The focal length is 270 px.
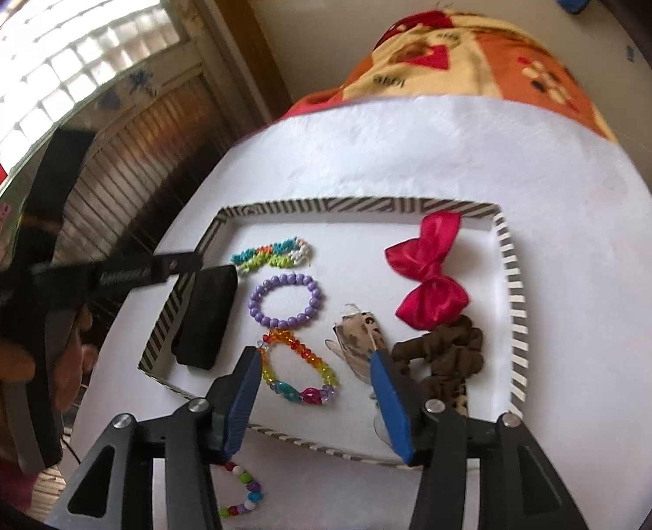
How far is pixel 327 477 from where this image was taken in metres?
0.153

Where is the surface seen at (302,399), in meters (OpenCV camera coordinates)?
(-0.018, 0.105, 0.191)

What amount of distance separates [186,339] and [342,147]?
0.316 m

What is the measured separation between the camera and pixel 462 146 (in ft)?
0.948

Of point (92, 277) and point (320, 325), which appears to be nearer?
point (92, 277)

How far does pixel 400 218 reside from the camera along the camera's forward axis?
0.887 feet

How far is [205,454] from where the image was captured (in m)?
0.057

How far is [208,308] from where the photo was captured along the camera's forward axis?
241 millimetres

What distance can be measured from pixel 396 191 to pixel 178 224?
0.347m

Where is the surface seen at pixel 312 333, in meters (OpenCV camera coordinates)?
(-0.012, 0.059, 0.229)

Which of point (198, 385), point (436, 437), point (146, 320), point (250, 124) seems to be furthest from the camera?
point (250, 124)

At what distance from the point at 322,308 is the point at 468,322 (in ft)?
0.418

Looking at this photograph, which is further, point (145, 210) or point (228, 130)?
point (228, 130)

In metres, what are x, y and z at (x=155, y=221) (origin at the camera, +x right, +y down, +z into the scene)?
(-0.352, -0.097, 0.472)

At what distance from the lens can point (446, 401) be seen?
0.507 ft

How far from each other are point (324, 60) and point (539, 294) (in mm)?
744

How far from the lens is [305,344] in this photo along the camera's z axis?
22.3cm

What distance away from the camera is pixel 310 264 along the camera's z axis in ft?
0.904

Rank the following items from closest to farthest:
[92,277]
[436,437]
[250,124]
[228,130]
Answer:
[436,437]
[92,277]
[228,130]
[250,124]

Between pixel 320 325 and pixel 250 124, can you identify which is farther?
pixel 250 124

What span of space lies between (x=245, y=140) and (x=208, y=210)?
179 mm

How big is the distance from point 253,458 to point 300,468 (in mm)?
42

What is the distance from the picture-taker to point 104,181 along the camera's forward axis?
34.8 centimetres
